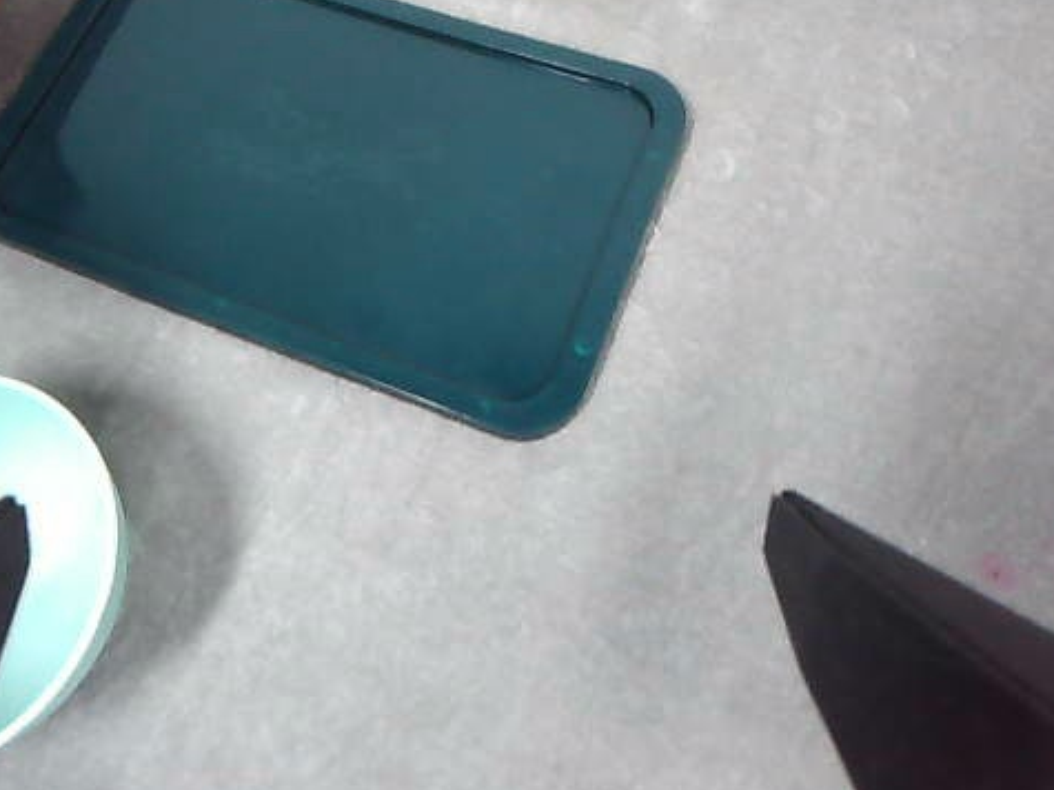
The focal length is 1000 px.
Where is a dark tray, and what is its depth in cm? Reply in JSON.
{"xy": [333, 178], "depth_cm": 40.8}
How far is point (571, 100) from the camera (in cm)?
41.1
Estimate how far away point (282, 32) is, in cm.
44.3
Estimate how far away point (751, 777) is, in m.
0.308
